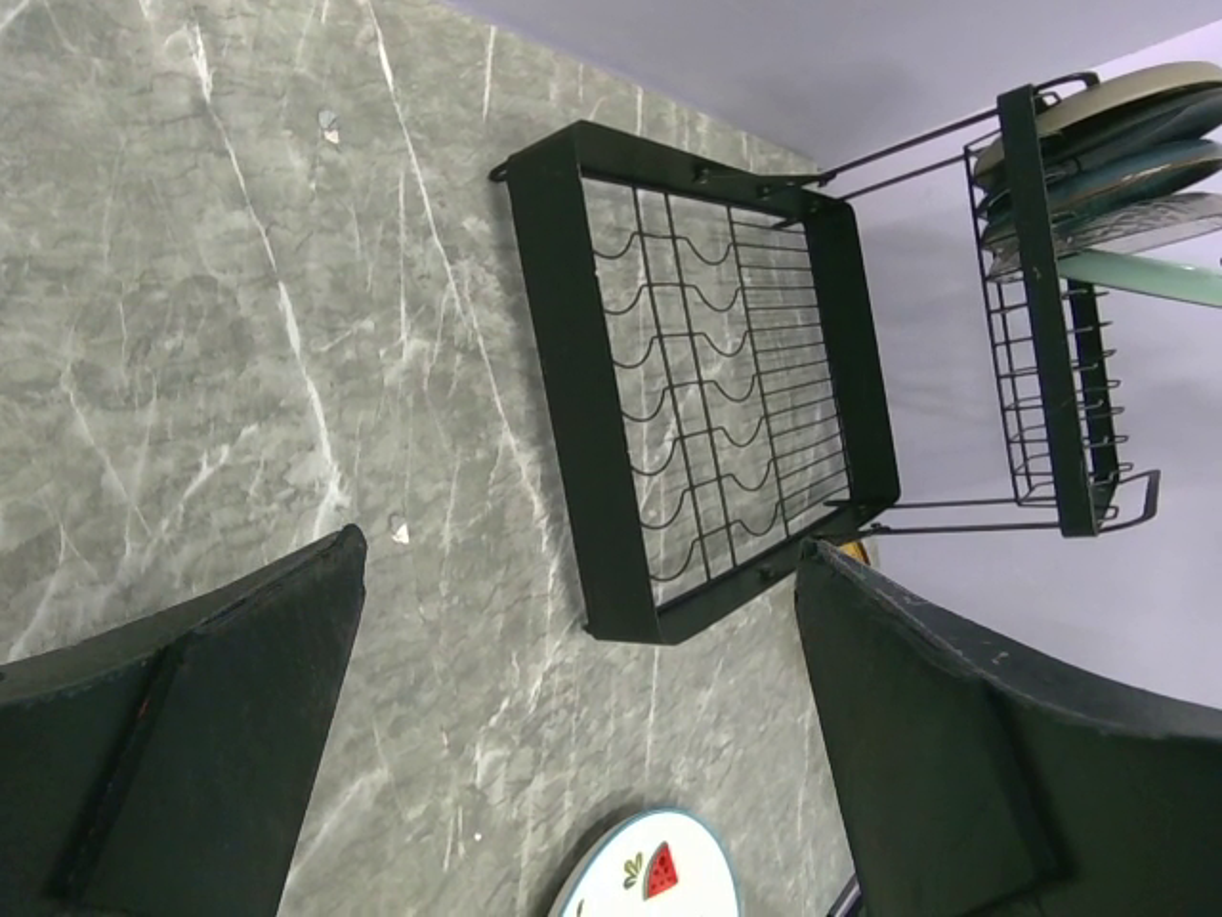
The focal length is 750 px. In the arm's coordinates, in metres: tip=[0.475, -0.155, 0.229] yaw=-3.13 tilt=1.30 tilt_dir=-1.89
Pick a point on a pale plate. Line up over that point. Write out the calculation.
Pale plate: at (604, 887)
Spot straight below the gripper: (173, 597)
Gap right in the picture: about 0.255 m
Gap up in the picture: about -0.148 m
Picture right, in the arm's axes = (cos(yaw), sin(yaw)) = (cos(-3.13), sin(-3.13)) = (-1.000, -0.012)
Picture up, in the arm's axes = (-sin(yaw), cos(yaw)) = (0.012, -1.000)
Move = gap right * picture right + gap up * picture up = 0.255 * (-1.000, -0.012) + (-0.148) * (0.012, -1.000) = (-0.257, 0.145) m
Goal = tip + move = (0.475, -0.155) + (-0.257, 0.145) = (0.218, -0.010) m
Distance to move = sqrt((-0.257)^2 + 0.145^2) = 0.295 m
Already lined up (within 0.02 m)? 0.295 >= 0.02, so no
